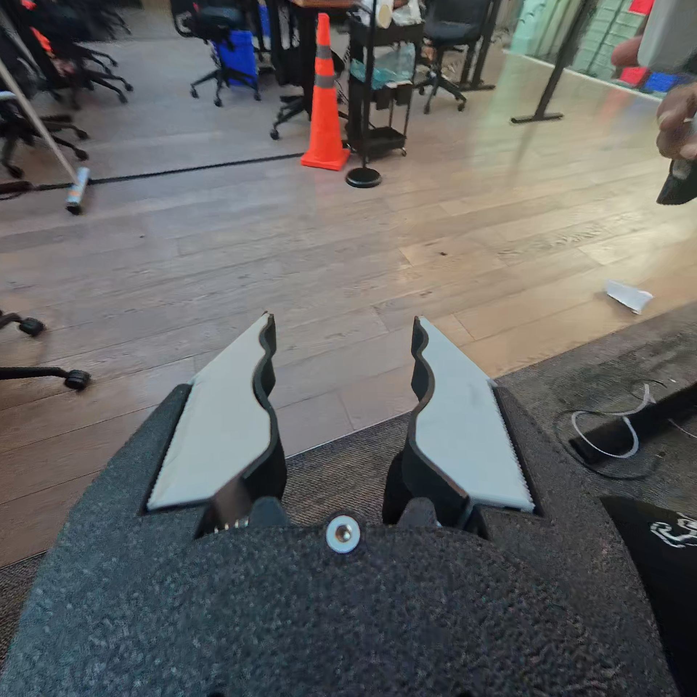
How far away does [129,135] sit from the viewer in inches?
92.25

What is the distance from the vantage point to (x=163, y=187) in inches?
73.92

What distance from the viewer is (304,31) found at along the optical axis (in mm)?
1806

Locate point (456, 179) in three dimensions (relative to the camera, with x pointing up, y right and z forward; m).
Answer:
(1.176, 0.748, 2.031)

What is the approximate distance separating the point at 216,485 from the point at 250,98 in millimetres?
3975

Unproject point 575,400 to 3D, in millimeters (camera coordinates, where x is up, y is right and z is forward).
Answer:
(-185, 808, 1039)

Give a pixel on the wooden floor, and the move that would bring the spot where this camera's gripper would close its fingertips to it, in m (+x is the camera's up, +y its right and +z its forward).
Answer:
[339, 245], offset (0.532, -0.047, 1.395)

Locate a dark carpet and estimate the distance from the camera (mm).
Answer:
[603,377], 1096 mm

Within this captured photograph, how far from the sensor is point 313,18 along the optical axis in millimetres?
1780

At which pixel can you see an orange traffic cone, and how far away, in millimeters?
[325,102], 1841 millimeters

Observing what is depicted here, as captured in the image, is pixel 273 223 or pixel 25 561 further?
pixel 273 223

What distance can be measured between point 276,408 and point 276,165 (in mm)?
1879

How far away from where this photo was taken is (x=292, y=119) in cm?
263.0

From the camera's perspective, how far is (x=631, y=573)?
51 mm

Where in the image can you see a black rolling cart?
(377, 86)

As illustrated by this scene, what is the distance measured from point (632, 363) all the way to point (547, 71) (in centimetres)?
503.9

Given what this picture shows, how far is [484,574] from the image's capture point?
47mm

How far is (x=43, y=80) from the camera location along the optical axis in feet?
9.654

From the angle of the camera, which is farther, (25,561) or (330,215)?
(330,215)

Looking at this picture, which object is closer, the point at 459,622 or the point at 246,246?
the point at 459,622

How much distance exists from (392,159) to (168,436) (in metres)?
2.583
